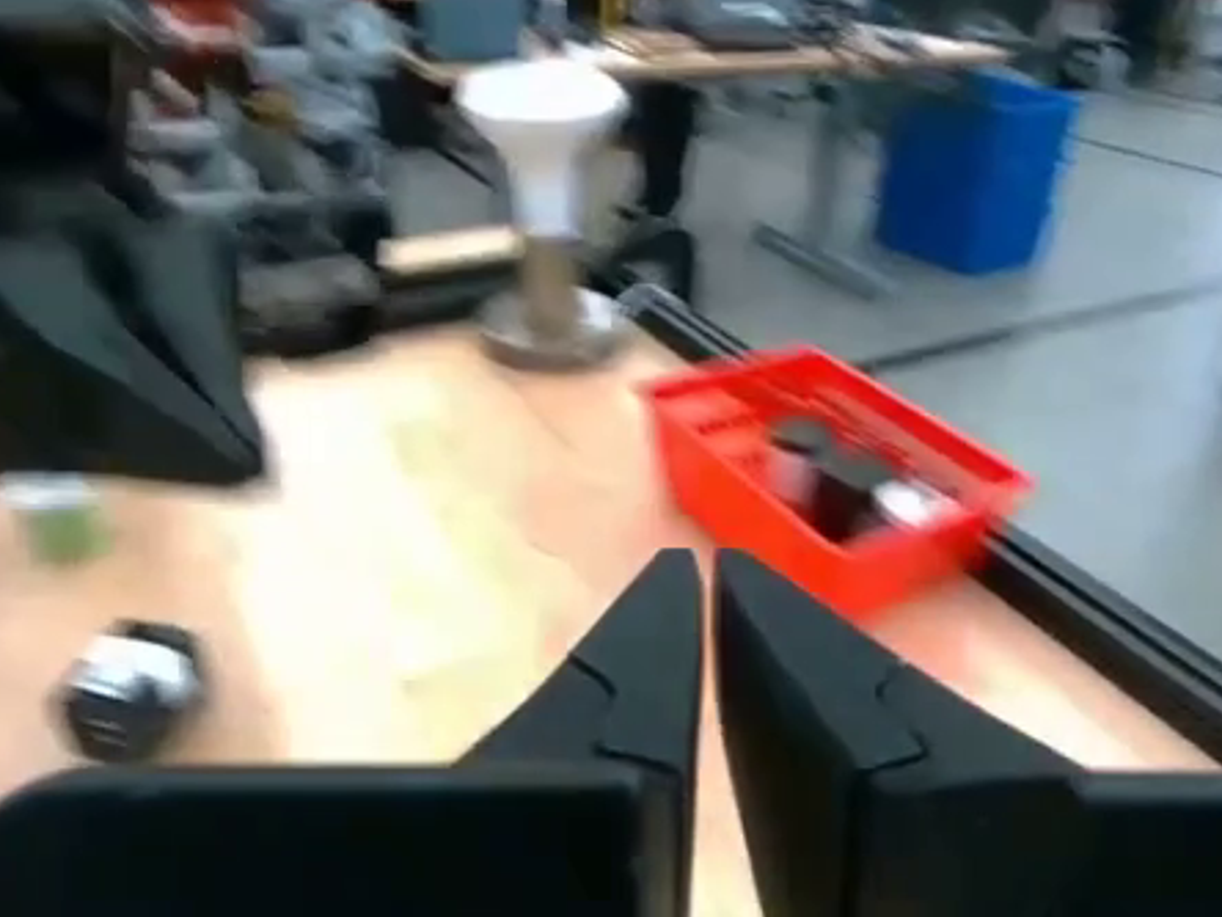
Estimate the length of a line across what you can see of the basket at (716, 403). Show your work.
True size ~ 16.6 cm
Opposite edges: (660, 380), (967, 564)
Size in pixels = sqrt((967 - 660)**2 + (564 - 380)**2) = 358 px
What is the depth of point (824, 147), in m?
2.920
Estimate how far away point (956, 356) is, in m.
2.534
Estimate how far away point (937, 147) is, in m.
2.993
